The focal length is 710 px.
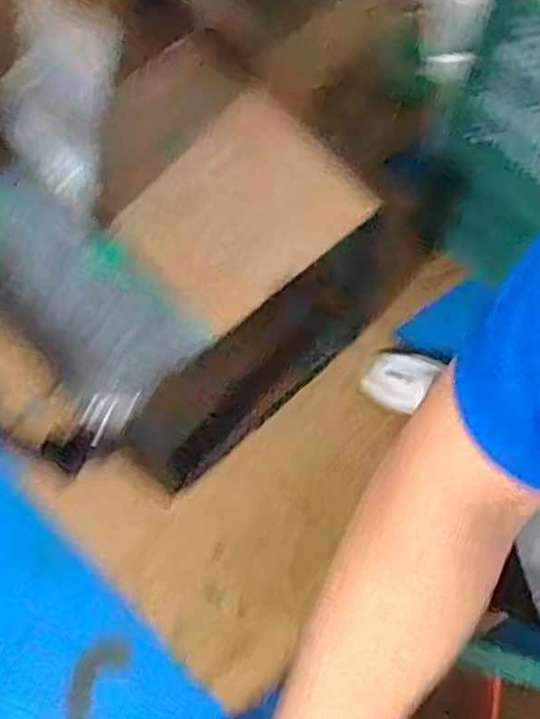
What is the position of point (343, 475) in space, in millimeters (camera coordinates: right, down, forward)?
(126, 199, 1221)

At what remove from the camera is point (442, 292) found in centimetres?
128.1

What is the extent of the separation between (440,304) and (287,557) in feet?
1.691

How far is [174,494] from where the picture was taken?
1.181 meters

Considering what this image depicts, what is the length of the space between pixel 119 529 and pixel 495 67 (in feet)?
2.877

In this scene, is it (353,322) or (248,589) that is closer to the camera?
(248,589)

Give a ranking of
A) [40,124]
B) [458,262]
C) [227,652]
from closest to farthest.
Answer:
1. [40,124]
2. [227,652]
3. [458,262]

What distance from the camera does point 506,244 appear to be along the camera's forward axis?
1.079 meters

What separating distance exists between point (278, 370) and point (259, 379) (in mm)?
38

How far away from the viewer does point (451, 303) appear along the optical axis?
1262mm

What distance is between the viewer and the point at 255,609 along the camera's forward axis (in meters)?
1.142

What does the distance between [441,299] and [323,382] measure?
10.41 inches

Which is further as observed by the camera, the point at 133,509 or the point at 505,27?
the point at 133,509

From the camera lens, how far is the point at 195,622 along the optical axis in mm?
1147

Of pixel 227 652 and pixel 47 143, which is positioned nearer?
pixel 47 143

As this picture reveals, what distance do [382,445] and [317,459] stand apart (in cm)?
11.5

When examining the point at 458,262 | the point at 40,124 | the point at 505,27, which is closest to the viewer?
the point at 40,124

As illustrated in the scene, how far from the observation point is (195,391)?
1239 mm

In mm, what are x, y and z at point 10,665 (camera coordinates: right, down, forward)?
(-408, 483, 1151)

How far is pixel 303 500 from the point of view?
120.7 centimetres

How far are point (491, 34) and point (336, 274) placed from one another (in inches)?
20.67

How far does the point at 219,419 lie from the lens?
1241mm

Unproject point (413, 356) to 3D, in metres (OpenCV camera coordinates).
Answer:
(0.241, -0.006, 1.191)
